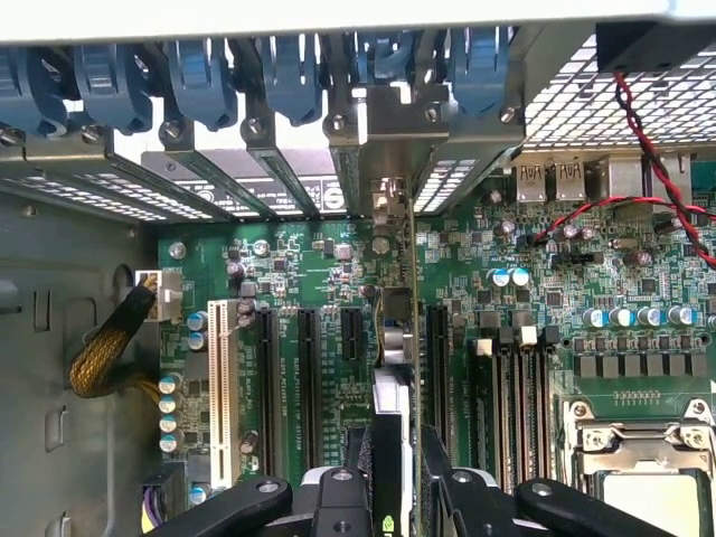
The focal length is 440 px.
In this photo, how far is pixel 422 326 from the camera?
0.696ft

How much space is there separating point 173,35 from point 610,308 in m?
0.21

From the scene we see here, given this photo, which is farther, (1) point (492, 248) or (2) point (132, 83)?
(1) point (492, 248)

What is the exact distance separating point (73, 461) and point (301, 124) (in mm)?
155

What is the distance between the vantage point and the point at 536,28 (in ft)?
0.30

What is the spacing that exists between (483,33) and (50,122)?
0.323ft

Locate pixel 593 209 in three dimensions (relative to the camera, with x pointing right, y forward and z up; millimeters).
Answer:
(113, 210, 31)

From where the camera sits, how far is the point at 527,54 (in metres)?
0.10

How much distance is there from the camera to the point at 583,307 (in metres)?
0.21

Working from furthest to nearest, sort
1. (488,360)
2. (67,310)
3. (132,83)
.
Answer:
(488,360), (67,310), (132,83)

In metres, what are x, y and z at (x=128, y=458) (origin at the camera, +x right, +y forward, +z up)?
(-0.104, 0.199, -0.084)

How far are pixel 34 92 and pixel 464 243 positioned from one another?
0.17 metres

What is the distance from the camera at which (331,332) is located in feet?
0.70

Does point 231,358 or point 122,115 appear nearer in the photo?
point 122,115

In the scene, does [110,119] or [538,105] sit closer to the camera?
[110,119]

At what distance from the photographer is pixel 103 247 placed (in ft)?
0.61

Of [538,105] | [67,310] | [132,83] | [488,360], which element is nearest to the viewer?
[132,83]

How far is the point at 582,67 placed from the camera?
0.372 ft

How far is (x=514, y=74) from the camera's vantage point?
10.5 cm

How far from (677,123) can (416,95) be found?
113 millimetres

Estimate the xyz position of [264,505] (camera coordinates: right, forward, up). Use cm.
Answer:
(-2.0, 9.3, -5.0)

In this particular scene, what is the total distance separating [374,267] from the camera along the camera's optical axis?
8.48 inches

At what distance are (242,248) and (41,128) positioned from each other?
4.67 inches
